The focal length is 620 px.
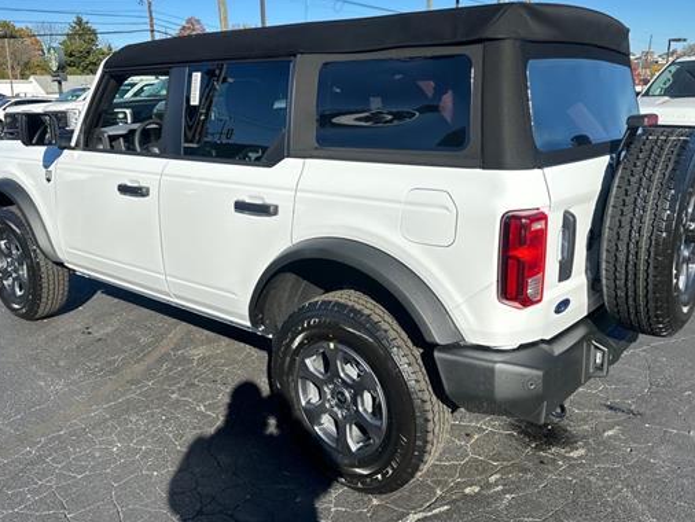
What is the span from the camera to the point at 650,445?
3.04 meters

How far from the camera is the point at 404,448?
2533 mm

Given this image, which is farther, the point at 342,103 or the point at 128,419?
the point at 128,419

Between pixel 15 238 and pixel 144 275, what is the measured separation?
1539 millimetres

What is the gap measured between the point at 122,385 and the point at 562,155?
2833 millimetres

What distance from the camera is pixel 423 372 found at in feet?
8.13

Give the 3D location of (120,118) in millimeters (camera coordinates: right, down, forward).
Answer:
(-1520, -952, 4111)

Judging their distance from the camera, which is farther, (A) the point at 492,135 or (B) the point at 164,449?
(B) the point at 164,449

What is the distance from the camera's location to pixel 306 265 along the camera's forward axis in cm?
283

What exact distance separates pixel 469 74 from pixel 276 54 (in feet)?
3.37

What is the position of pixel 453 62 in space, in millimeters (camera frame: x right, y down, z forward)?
(405, -756, 2337)

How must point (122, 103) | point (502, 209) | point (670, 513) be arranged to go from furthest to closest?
point (122, 103), point (670, 513), point (502, 209)

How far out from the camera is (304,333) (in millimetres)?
2743

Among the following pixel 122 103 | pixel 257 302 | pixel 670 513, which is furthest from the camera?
pixel 122 103

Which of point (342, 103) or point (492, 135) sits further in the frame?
point (342, 103)

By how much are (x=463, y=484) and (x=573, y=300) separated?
3.15 ft

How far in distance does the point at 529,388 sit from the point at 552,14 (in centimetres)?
142

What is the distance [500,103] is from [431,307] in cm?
79

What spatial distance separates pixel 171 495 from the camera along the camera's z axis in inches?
108

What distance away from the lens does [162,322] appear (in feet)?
15.6

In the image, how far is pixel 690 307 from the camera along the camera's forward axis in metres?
2.80

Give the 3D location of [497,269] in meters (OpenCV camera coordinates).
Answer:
(0.54, 0.03, 2.21)

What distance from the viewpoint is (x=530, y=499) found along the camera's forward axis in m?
2.68
